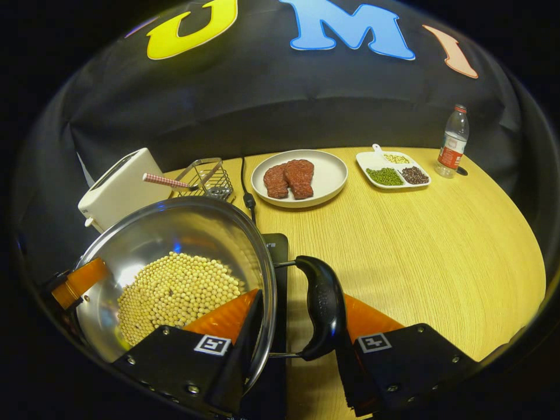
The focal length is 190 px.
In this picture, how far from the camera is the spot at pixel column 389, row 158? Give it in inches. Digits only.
15.9
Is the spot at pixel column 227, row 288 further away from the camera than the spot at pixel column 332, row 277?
yes
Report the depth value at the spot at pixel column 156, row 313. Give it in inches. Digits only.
5.7
